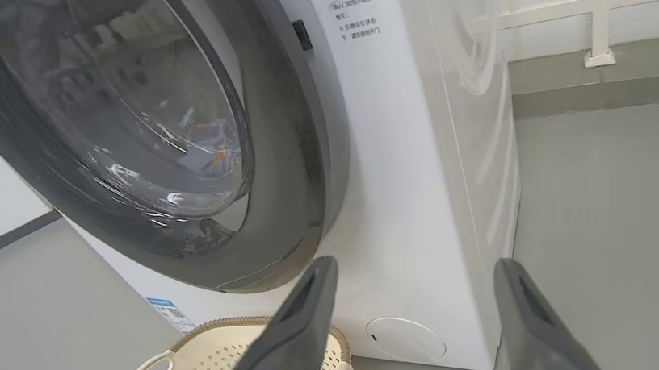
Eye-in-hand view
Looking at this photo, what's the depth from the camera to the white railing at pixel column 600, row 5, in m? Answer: About 0.777 meters.
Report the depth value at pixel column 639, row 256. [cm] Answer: 48.0 centimeters, roughly.
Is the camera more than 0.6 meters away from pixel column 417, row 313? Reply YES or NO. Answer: NO.
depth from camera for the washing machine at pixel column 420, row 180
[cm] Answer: 30.4 centimeters or so.
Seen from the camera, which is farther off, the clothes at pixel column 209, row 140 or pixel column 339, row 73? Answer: It's the clothes at pixel column 209, row 140.
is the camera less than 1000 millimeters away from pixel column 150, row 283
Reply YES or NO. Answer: YES.
